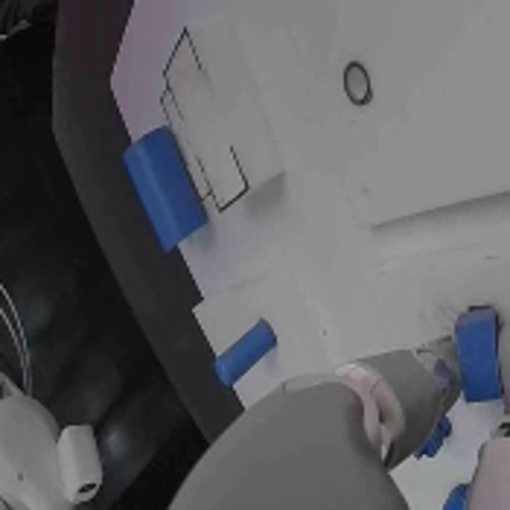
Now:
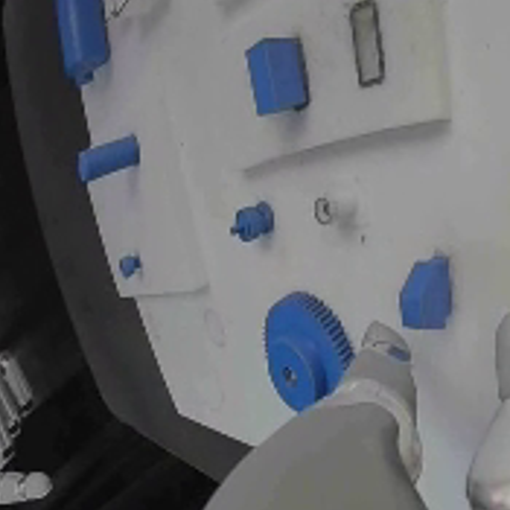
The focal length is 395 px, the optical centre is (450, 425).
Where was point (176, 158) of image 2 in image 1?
[322, 348]
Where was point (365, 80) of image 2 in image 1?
out of view
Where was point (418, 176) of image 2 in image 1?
out of view
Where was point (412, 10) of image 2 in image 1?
out of view
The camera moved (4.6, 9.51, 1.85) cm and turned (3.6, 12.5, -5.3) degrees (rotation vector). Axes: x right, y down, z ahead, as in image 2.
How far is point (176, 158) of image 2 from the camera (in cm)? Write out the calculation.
In image 1: (322, 348)
Lens distortion: too large to triangulate
Depth by eye ~ 18.0 cm
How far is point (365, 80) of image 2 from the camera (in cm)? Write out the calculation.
In image 1: out of view, so can't triangulate
Depth by eye ~ 11.8 cm
